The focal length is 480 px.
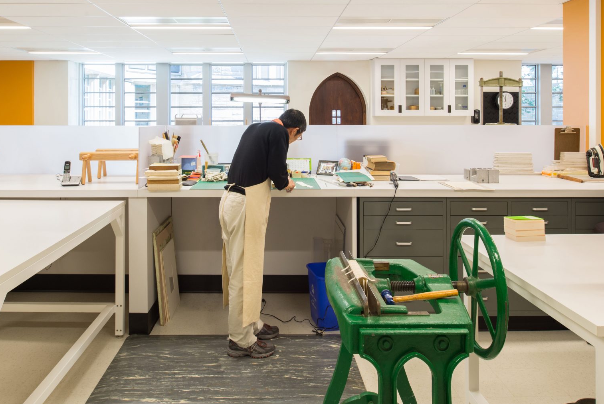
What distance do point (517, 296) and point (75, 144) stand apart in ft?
11.5

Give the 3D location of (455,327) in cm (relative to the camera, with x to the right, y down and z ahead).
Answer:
(43, 35, 135)

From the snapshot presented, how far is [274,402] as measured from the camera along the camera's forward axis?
7.48 ft

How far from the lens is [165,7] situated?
5143mm

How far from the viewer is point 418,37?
6674mm

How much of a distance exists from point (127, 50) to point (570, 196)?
6.91 meters

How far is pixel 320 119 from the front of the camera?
903 centimetres

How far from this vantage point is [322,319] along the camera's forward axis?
124 inches

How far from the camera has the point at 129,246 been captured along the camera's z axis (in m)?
3.03

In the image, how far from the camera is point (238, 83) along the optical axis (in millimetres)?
9525

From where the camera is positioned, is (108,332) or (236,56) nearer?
(108,332)

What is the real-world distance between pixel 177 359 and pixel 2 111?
8386 millimetres

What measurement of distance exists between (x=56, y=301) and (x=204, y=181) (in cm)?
148

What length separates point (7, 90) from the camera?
29.4ft

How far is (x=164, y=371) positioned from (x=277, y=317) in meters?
1.02

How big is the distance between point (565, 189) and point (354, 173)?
4.55ft

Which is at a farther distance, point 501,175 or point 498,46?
point 498,46

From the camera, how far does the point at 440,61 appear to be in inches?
335

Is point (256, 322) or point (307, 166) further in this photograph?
point (307, 166)

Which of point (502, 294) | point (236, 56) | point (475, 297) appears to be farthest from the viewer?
point (236, 56)

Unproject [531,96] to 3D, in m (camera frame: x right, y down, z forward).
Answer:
(4.58, -2.11, 9.68)

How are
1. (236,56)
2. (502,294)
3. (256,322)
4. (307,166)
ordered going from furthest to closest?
(236,56) → (307,166) → (256,322) → (502,294)

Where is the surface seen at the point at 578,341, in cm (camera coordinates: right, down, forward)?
(174, 88, 300)
